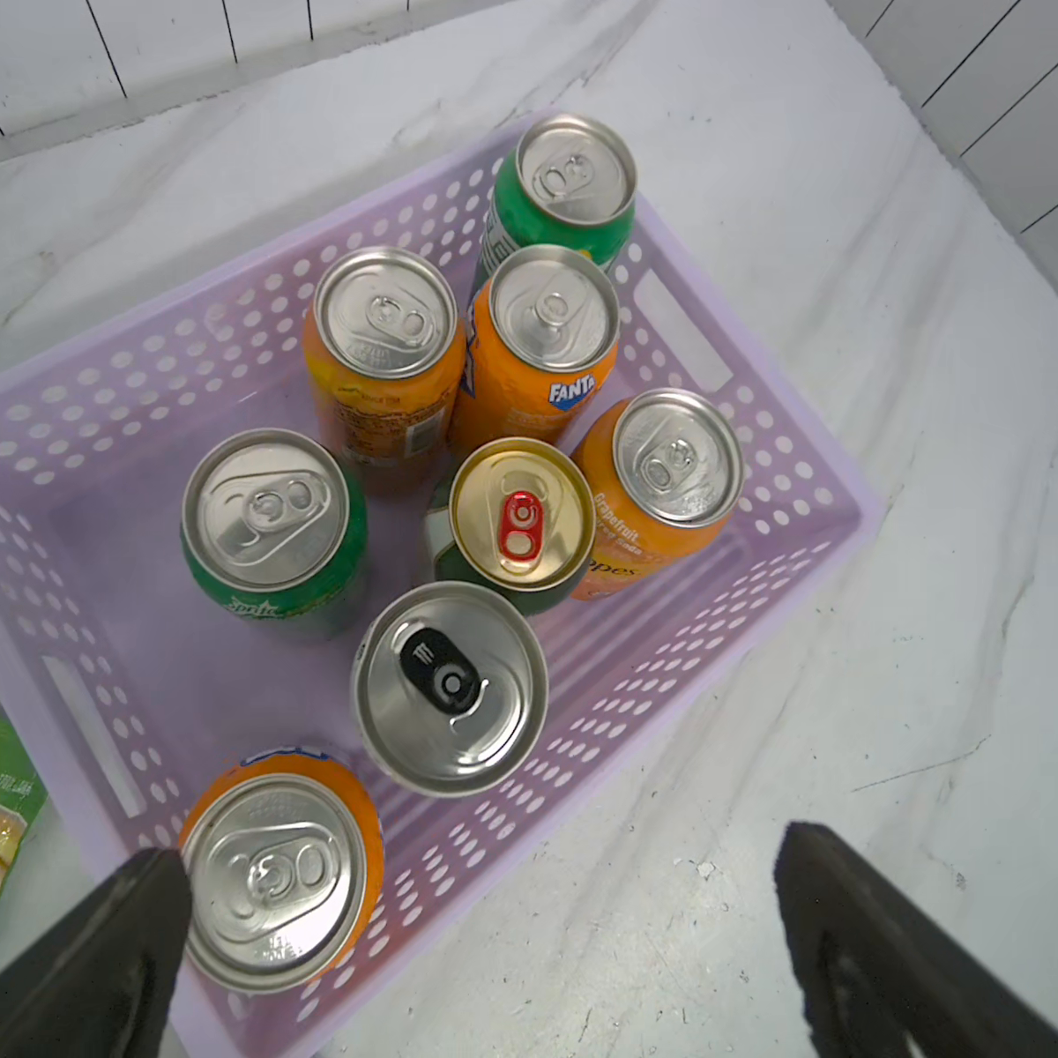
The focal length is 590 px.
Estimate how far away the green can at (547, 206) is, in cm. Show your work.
Actual size ~ 6.1 cm
Opposite edges: (491, 196), (633, 222)
Size in the image = sqrt((633 - 491)**2 + (222 - 196)**2) = 144 px
Distance from the camera = focal length * actual size / size in the image = 590 * 6.1 / 144 = 25.0 cm
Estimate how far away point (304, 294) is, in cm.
29.1
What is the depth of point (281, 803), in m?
0.18
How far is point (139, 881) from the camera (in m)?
0.08
